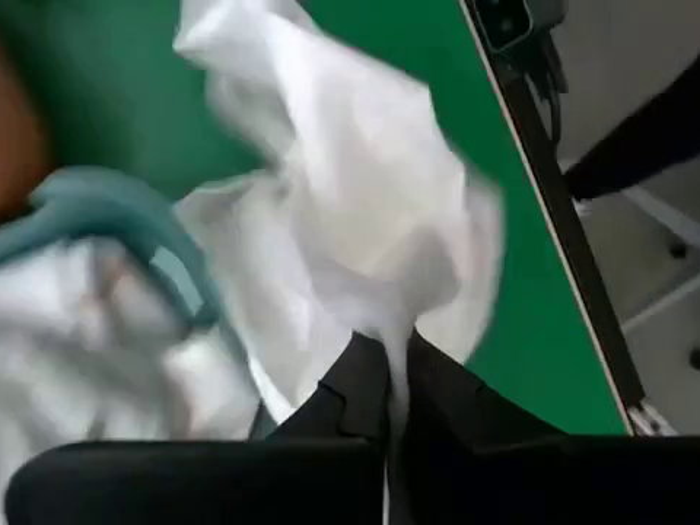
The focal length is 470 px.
What's the range from the camera to the white towel at <372, 312>?
A. 0.168 m B. 0.105 m
B.
Estimate the true distance between the spot at <481, 48> and the white towel at <372, 312>.
A. 0.285 m B. 0.183 m
A.
i need the depth for the spot at <674, 181>
A. 0.687 m B. 0.365 m C. 1.293 m
C.
Checking: how far is the spot at <549, 404> from the spot at <15, 40>?
A. 0.216 m B. 0.431 m C. 0.863 m D. 1.726 m
B.
